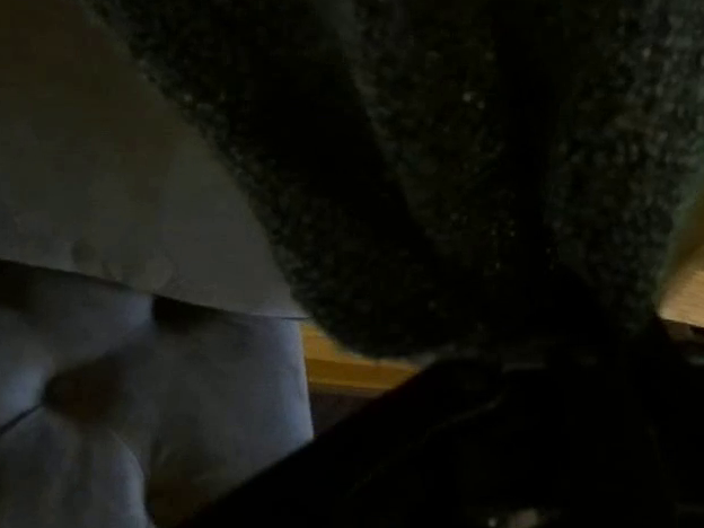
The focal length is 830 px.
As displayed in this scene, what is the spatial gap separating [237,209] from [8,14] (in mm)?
220

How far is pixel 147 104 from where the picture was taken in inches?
23.46

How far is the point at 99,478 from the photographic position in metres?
0.669

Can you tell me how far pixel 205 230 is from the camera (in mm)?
700

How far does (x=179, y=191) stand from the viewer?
2.177 ft

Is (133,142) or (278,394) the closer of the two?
(133,142)

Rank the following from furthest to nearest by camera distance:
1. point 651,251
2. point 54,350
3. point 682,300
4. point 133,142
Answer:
point 54,350
point 133,142
point 682,300
point 651,251

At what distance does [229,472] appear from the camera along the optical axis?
27.79 inches

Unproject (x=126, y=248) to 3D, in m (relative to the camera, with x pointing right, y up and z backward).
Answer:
(-0.183, 0.013, -0.709)

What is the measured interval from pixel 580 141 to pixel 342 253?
0.047 metres

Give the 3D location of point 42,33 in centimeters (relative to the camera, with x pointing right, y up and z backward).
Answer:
(-19.6, 14.8, -54.9)

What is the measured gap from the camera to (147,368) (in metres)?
0.745

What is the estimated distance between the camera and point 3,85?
0.577m

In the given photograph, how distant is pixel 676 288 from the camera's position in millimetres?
387

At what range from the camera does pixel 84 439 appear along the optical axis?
2.245 ft

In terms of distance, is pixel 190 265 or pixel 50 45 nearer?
pixel 50 45

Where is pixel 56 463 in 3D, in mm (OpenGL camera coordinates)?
(-219, -149, -664)

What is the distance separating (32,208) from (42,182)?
0.100 feet

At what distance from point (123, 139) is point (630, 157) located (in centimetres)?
54.6

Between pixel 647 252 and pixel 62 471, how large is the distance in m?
0.616

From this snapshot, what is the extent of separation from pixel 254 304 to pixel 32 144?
246mm

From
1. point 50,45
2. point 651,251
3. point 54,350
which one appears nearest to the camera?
point 651,251

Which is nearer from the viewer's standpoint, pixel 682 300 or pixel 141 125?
pixel 682 300
